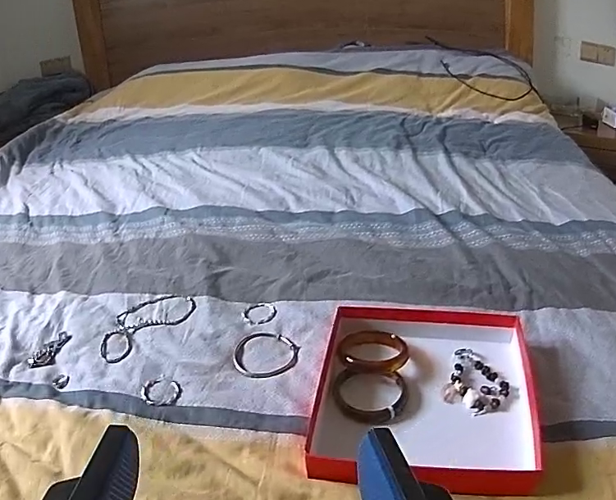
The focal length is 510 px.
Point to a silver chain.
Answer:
(147, 318)

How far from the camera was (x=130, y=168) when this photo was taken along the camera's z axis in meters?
1.087

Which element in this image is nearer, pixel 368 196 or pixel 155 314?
pixel 155 314

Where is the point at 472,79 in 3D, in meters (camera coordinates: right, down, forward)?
(0.543, -0.562, 1.527)

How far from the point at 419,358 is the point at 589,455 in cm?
21.1

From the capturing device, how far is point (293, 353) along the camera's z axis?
1.796ft

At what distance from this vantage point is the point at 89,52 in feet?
6.360

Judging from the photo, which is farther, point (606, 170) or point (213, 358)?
point (606, 170)

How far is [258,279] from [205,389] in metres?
0.206

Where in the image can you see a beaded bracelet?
[478,384]

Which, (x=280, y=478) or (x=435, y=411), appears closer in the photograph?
(x=280, y=478)

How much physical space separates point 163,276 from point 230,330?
157 millimetres

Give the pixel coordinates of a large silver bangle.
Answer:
(265, 354)

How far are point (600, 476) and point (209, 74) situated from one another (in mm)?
1598

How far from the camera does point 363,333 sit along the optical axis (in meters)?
0.551

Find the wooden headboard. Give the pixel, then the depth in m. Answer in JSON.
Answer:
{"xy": [303, 11], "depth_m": 1.810}

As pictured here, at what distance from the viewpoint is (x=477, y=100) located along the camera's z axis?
1.468 m

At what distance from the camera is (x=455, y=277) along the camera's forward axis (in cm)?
65.2

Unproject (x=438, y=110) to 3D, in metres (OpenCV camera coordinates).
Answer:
(0.396, -0.424, 1.454)

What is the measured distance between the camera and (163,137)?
1.312 meters

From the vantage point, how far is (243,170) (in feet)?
3.372

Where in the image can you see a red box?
[429, 471]
